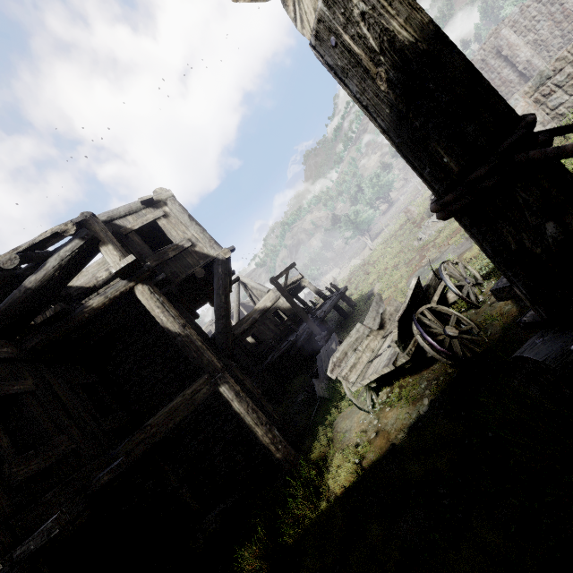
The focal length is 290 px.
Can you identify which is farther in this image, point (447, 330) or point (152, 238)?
point (152, 238)

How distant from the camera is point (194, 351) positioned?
19.4 feet

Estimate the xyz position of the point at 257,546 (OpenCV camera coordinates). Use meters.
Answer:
(-0.49, 4.39, 4.83)

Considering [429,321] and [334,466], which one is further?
[334,466]

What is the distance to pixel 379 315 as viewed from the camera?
6.68 m

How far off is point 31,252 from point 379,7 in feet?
26.1

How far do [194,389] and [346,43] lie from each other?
5.80m

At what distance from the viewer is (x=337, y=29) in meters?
1.25

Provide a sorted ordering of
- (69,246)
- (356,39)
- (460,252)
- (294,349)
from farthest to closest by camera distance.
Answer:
(294,349) > (460,252) > (69,246) > (356,39)

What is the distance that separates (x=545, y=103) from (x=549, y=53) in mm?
22027

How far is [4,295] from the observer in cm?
750

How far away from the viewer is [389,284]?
16172 millimetres

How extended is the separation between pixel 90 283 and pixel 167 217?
4004 mm

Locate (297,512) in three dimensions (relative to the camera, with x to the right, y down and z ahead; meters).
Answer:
(0.19, 3.77, 4.77)

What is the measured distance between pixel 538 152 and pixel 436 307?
4.13 m

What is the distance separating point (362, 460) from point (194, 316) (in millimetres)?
9557

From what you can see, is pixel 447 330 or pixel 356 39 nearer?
pixel 356 39

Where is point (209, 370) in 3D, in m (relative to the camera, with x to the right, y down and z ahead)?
(-1.57, 1.71, 5.86)

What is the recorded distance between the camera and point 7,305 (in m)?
5.43

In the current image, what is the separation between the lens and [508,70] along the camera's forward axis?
26.8m

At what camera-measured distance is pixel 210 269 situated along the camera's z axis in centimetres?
969

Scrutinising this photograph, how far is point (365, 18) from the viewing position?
1.19 meters

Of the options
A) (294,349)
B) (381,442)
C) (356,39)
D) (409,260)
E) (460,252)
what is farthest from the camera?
(409,260)
